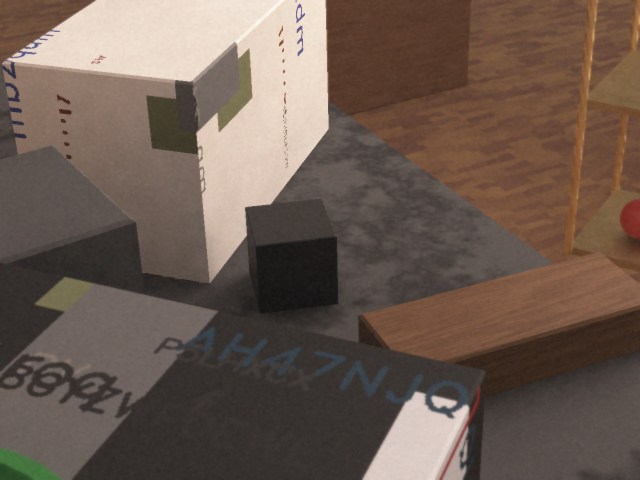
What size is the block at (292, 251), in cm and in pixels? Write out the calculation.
Physical size ≈ 3.6 cm
Edge pixels: (287, 202), (299, 308)
Size in pixels = √((299 - 287)² + (308 - 202)²) = 107 px
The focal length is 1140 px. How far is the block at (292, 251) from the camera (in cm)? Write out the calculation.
Depth = focal length · physical size / size in pixels = 1140 · 3.6 / 107 = 38.4 cm
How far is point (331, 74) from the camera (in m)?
2.54
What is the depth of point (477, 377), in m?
0.22
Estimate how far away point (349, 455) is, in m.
0.20
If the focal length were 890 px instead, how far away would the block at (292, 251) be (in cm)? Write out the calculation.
Depth = focal length · physical size / size in pixels = 890 · 3.6 / 107 = 29.9 cm
